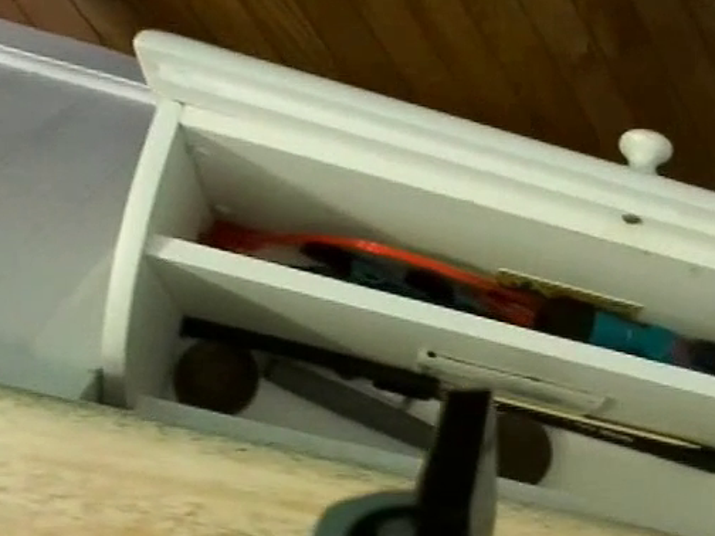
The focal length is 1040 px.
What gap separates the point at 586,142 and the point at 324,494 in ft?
3.366

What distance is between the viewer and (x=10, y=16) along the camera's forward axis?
1422 millimetres

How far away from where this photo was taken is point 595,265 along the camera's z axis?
561 mm

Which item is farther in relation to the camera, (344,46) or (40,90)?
(344,46)

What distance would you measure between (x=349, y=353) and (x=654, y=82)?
2.886ft

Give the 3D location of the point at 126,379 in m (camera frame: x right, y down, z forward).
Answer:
(-0.108, 0.055, 0.539)

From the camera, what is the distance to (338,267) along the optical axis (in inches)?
25.05

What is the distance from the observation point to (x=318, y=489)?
0.463 m

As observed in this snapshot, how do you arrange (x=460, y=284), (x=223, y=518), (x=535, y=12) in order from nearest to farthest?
(x=223, y=518) < (x=460, y=284) < (x=535, y=12)

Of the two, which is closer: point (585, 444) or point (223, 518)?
point (223, 518)

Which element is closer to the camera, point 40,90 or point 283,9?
point 40,90

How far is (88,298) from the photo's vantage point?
0.587 meters

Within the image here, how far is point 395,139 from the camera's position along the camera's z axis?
1.676 feet

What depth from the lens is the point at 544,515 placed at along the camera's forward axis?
1.529ft

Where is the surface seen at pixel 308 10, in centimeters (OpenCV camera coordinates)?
(-5.6, -32.4, 136.8)

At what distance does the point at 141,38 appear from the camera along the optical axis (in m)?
0.508

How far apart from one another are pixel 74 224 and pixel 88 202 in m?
0.031

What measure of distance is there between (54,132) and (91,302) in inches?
8.77

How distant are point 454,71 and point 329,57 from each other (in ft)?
0.528

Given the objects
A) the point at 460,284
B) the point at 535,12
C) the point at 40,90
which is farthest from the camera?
the point at 535,12

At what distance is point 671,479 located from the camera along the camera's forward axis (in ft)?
1.999

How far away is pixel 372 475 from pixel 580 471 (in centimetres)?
19.1

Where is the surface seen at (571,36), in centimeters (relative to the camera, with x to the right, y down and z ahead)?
(27.5, -30.1, 133.2)
